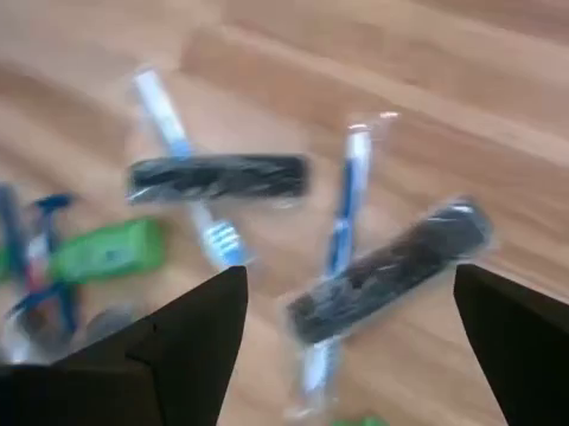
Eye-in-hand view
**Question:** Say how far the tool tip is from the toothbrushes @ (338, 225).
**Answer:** 13.2 cm.

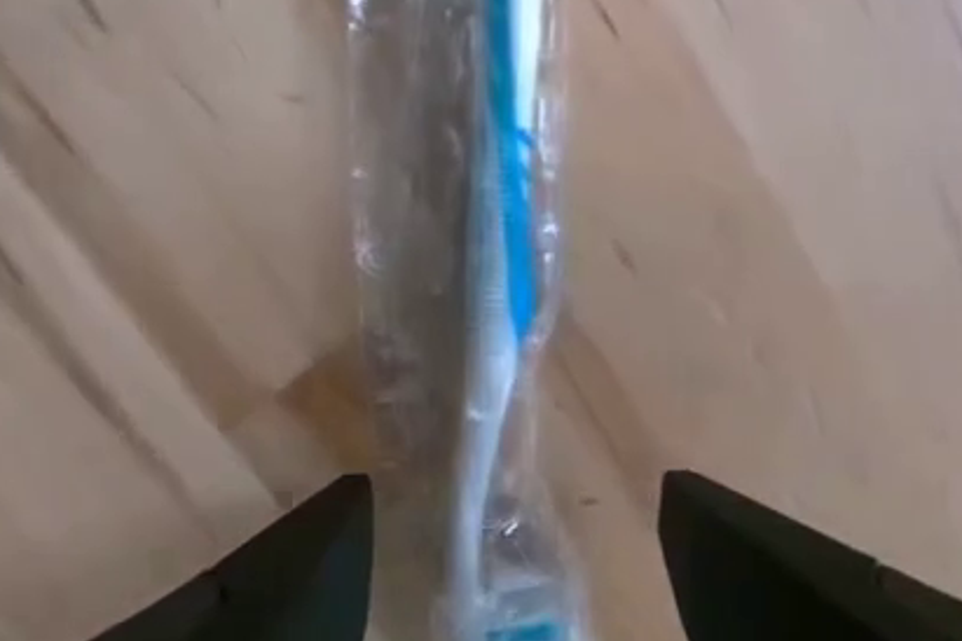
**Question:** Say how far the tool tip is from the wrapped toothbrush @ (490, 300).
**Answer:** 2.9 cm.

